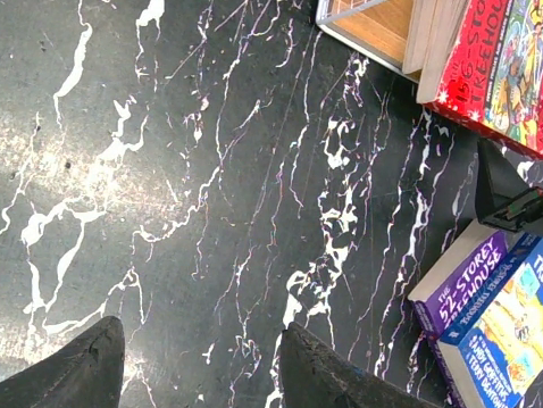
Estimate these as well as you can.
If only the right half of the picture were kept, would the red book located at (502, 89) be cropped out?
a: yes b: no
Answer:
b: no
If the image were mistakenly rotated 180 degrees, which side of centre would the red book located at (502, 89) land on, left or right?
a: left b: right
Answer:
a: left
